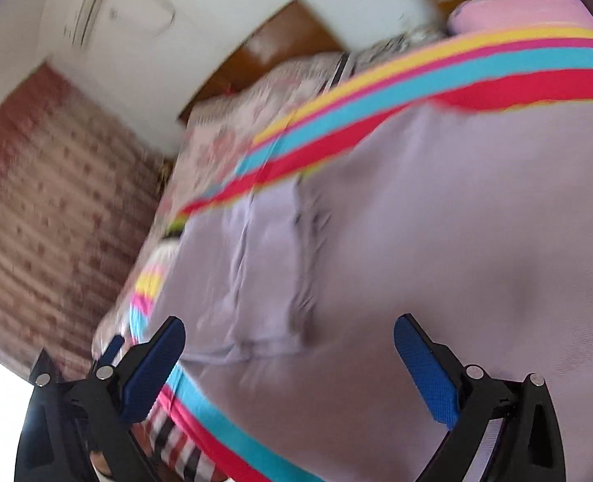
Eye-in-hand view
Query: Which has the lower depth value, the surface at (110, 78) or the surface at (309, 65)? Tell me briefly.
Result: The nearer one is the surface at (309, 65).
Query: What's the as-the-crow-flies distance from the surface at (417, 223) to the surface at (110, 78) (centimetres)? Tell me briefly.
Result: I'd say 275.7 centimetres.
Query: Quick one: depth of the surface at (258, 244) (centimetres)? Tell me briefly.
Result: 24.6 centimetres from the camera.
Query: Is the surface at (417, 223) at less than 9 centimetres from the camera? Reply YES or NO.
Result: NO
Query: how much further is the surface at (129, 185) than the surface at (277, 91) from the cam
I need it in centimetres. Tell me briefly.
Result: Roughly 80.8 centimetres farther from the camera.
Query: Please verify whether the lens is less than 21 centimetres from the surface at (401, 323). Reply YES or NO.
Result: YES
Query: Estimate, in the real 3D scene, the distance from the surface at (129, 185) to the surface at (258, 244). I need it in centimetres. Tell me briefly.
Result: Around 234.2 centimetres.
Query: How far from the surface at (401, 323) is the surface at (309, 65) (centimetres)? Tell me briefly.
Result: ~148.3 centimetres
